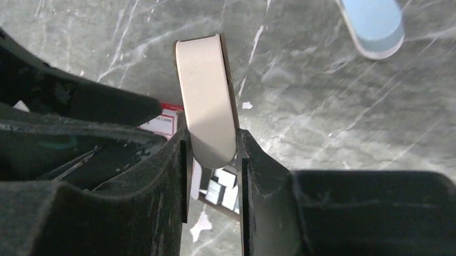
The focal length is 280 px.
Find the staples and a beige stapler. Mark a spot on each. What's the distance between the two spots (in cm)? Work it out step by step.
Staples: at (223, 182), depth ≈ 23.5 cm
Beige stapler: at (207, 95), depth ≈ 13.4 cm
Offset in the image plane ≈ 7.2 cm
Depth offset = 23.5 − 13.4 = 10.1 cm
Total distance = √(offset in the image plane² + depth offset²) = √(7.2² + 10.1²) = 12.4 cm
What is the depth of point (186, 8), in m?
0.24
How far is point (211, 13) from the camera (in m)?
0.23
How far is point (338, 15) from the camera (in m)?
0.19
